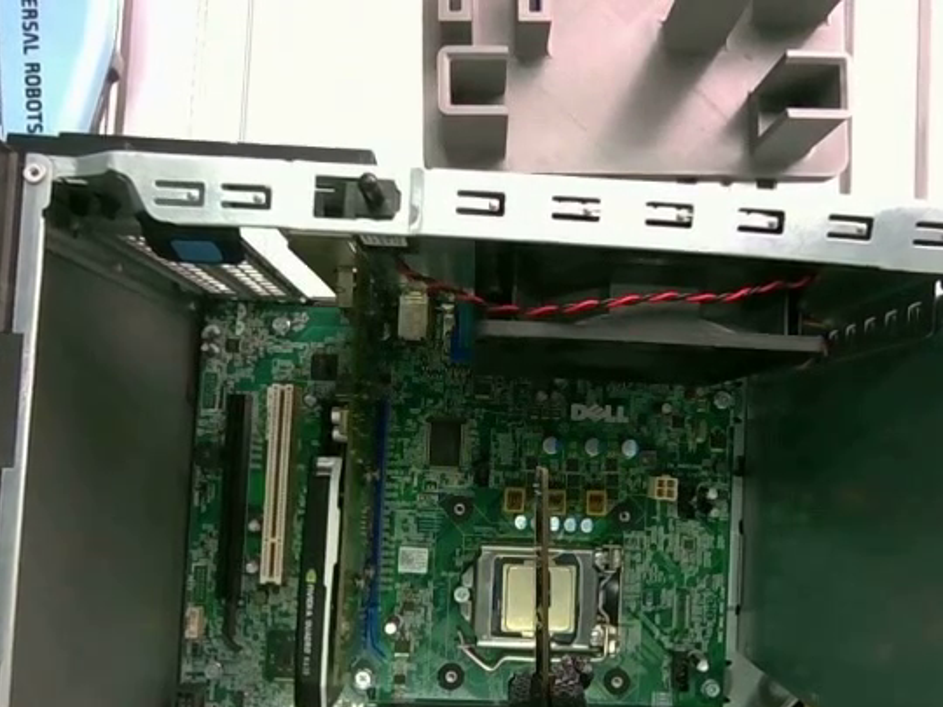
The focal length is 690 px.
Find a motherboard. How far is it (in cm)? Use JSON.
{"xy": [365, 514], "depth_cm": 27.7}
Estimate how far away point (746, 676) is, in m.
0.322
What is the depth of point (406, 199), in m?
0.158
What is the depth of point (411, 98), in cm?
33.0
